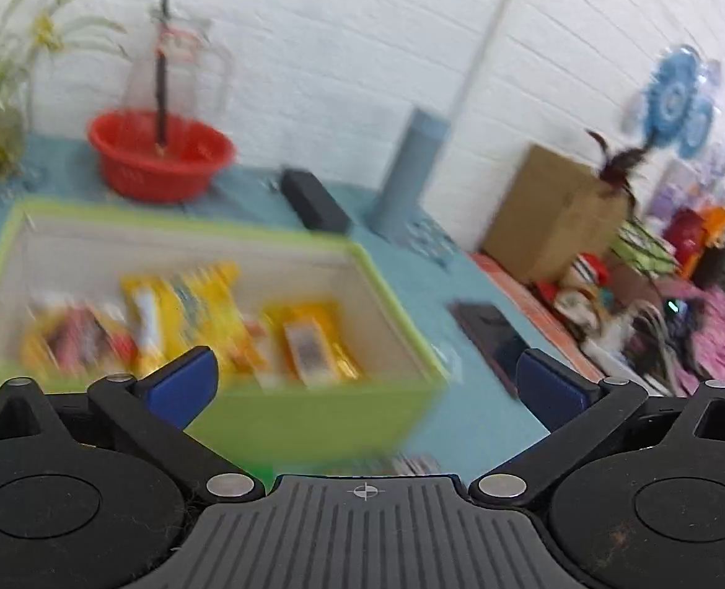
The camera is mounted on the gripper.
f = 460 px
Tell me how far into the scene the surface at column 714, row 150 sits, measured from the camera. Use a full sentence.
In camera coordinates, the surface at column 714, row 150 has a depth of 123.1 cm.
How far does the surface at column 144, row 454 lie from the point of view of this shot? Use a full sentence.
The surface at column 144, row 454 lies at roughly 7.2 cm from the camera.
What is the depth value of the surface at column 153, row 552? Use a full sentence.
The z-distance from the camera to the surface at column 153, row 552 is 4.8 cm.
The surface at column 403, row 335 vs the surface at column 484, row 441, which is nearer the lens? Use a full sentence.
Looking at the surface at column 403, row 335 and the surface at column 484, row 441, what sits nearer the lens is the surface at column 403, row 335.
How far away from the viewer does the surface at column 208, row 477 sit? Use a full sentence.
The camera is separated from the surface at column 208, row 477 by 6.6 cm.
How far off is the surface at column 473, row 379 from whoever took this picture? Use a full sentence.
The depth at the surface at column 473, row 379 is 45.6 cm.
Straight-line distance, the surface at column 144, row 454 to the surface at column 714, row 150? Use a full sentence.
The Euclidean distance from the surface at column 144, row 454 to the surface at column 714, row 150 measures 180.6 cm.
